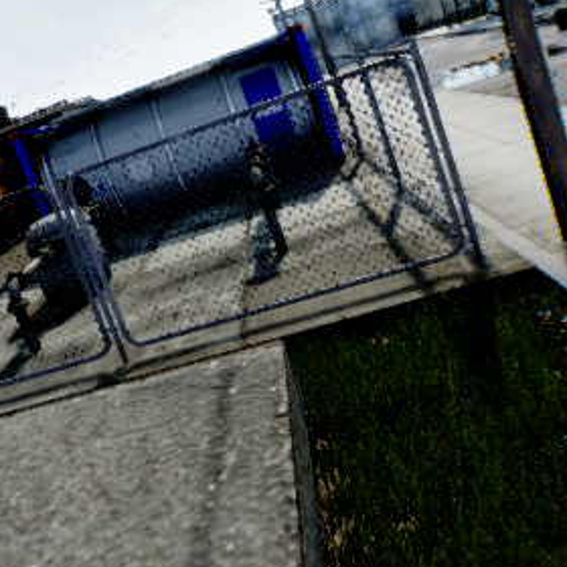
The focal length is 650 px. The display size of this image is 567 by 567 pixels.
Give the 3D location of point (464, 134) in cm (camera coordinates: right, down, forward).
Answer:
(321, -283, 1267)

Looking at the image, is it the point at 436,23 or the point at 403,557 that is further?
the point at 436,23

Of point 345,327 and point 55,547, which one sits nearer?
point 55,547

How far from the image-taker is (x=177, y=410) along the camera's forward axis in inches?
183

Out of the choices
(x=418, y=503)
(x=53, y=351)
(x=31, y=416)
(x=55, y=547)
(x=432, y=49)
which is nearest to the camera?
(x=55, y=547)

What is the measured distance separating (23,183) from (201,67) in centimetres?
1272

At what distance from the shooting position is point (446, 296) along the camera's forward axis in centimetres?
651

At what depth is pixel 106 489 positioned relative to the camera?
396 cm

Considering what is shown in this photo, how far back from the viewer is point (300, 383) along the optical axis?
19.0 feet

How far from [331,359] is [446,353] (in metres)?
1.01

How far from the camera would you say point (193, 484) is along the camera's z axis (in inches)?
149

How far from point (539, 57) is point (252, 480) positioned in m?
4.60

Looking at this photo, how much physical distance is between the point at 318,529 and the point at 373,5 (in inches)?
2370

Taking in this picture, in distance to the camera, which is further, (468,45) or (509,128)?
(468,45)

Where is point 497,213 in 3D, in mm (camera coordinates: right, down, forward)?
(2339, -865, 8075)

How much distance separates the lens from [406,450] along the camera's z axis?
179 inches

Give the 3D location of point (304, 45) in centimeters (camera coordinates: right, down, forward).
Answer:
(39, -496, 1329)

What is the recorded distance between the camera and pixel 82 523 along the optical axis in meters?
3.71

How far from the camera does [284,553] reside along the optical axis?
123 inches

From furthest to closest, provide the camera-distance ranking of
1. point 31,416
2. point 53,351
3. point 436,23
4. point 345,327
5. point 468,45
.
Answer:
point 436,23, point 468,45, point 53,351, point 345,327, point 31,416

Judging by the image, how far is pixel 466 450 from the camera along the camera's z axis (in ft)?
13.7

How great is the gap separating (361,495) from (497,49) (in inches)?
1015

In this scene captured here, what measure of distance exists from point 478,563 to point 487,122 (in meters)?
10.9
